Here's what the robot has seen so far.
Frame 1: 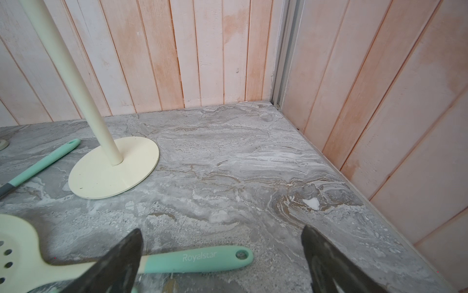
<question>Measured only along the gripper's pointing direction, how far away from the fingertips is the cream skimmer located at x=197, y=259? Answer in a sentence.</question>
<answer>The gripper's remaining advance to be level with the cream skimmer located at x=197, y=259 is 1.5 inches.</answer>
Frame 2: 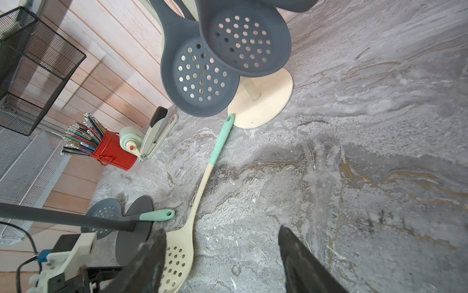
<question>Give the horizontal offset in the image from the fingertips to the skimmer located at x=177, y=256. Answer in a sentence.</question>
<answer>To be in line with the skimmer located at x=177, y=256, the fingertips should slide 3.1 inches left.</answer>
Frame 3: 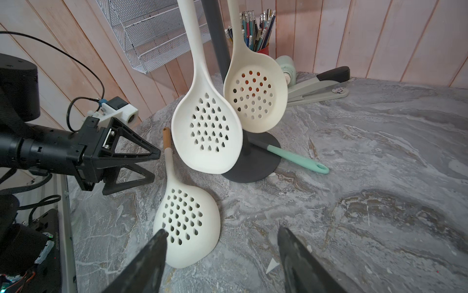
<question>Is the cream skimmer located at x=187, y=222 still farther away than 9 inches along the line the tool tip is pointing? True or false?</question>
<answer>false</answer>
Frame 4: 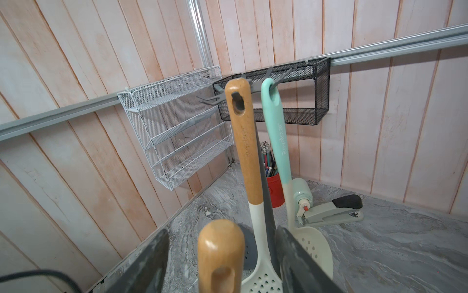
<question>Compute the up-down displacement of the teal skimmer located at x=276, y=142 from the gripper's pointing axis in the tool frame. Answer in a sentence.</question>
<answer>In the eye-in-hand camera, the up/down gap between the gripper's aim and the teal skimmer located at x=276, y=142 is 0.7 inches up.</answer>
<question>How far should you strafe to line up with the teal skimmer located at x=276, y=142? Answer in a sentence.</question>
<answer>Compared with the fingertips, the teal skimmer located at x=276, y=142 sits off to the side by 2.0 inches right.</answer>
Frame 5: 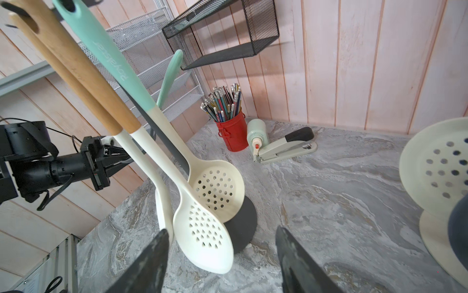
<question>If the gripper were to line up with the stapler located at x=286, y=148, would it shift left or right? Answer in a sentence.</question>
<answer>Aligning the TCP with the stapler located at x=286, y=148 requires a shift to the right.</answer>
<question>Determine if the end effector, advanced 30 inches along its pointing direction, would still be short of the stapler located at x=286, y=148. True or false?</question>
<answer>false</answer>
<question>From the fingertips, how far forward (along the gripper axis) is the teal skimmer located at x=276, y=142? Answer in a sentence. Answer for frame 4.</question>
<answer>The remaining forward travel before the fingers are even with the teal skimmer located at x=276, y=142 is 3.3 inches.</answer>
